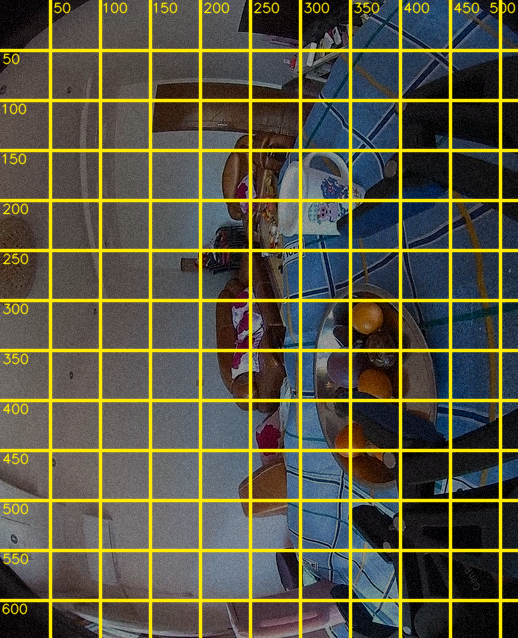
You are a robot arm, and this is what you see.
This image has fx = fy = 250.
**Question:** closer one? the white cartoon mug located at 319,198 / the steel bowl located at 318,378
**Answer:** The white cartoon mug.

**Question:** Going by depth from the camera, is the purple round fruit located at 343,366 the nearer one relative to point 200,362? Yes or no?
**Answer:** Yes.

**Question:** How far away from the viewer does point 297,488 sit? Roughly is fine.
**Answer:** 0.4 m.

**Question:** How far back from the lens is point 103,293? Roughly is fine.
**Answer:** 3.4 m.

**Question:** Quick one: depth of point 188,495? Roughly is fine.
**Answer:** 1.8 m.

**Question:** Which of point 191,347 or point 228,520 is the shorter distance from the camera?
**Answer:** Point 228,520.

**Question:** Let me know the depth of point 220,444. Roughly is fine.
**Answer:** 2.3 m.

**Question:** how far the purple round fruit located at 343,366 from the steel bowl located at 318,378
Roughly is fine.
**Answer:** 0.1 m.

